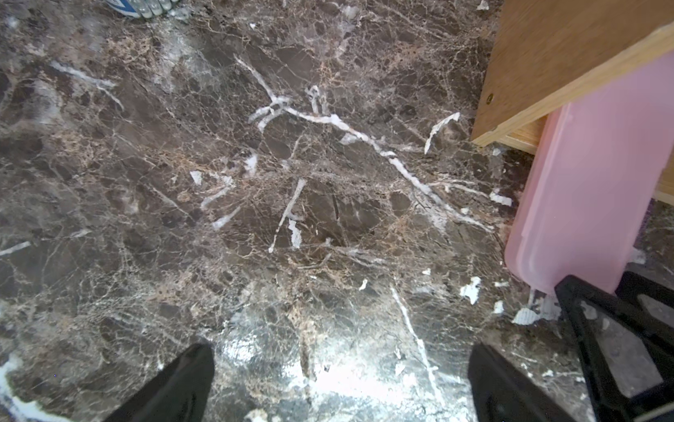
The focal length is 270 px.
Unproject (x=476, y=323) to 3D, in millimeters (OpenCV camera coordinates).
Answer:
(104, 77, 205)

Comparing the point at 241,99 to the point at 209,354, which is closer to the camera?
the point at 209,354

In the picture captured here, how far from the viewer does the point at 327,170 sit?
0.206 m

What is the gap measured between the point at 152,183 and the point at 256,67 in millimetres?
110

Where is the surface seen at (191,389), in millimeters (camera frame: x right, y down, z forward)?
(-43, 50, 84)

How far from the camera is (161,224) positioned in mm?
197

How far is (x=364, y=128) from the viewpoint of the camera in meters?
0.210

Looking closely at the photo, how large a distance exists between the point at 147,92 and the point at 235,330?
0.174m

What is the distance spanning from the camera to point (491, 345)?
20.4 cm

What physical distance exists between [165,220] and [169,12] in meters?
0.149

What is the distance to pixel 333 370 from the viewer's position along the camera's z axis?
19.7cm

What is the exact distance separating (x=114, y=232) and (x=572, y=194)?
30.9 cm

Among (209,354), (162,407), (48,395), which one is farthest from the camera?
(48,395)

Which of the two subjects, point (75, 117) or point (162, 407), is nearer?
point (162, 407)

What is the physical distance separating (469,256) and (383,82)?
14.1 cm

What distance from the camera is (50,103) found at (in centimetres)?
19.7

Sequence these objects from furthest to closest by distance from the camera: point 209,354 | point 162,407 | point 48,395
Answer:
point 48,395, point 209,354, point 162,407

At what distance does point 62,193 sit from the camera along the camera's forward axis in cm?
19.4

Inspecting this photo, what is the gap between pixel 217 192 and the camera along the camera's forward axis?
0.658 feet

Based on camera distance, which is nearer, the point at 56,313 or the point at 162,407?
the point at 162,407

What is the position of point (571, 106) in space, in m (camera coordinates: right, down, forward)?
(0.148, -0.062, 0.170)

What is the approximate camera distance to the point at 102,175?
19.7cm

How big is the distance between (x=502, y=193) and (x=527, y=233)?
41mm
